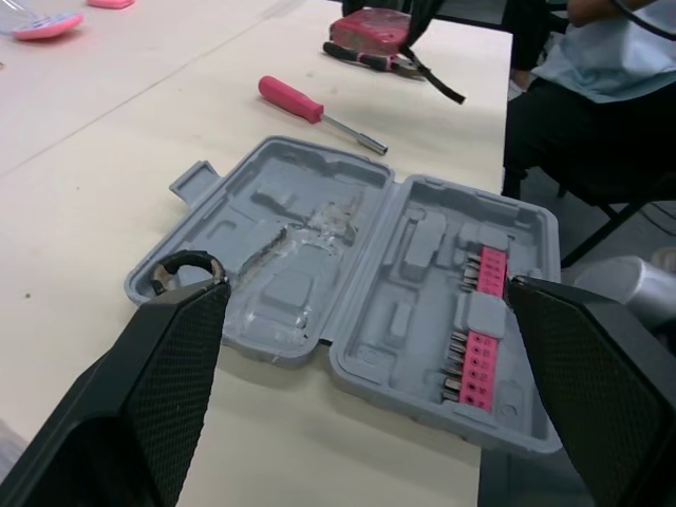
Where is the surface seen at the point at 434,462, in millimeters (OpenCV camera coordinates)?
(49, 101, 199)

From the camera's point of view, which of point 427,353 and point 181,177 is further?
point 181,177

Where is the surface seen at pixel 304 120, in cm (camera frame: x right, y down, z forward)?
(-3.2, -14.2, 44.5)

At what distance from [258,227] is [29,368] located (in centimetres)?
15.5

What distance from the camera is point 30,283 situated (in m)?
0.260

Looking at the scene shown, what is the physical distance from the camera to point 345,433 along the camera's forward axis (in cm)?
20.6

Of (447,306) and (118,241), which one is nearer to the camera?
(447,306)

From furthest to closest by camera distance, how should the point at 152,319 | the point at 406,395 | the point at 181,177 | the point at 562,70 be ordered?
the point at 562,70, the point at 181,177, the point at 406,395, the point at 152,319

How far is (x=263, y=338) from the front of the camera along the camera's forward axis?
234mm

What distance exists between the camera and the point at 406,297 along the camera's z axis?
259mm

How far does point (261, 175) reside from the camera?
35.0 centimetres

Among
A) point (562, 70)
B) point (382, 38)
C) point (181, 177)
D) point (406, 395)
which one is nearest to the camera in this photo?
point (406, 395)

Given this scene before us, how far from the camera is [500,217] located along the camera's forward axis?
322mm

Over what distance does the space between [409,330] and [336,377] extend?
0.055m

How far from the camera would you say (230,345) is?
0.748ft

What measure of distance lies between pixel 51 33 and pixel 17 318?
48.7 cm

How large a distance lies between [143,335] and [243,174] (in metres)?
0.286

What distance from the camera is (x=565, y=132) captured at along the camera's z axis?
990mm

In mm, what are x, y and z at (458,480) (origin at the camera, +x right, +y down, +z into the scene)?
(59, 108, 194)

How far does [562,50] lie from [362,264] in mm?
1117

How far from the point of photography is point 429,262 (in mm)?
278

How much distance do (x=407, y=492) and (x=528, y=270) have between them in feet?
0.545

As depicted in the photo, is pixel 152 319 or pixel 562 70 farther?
pixel 562 70
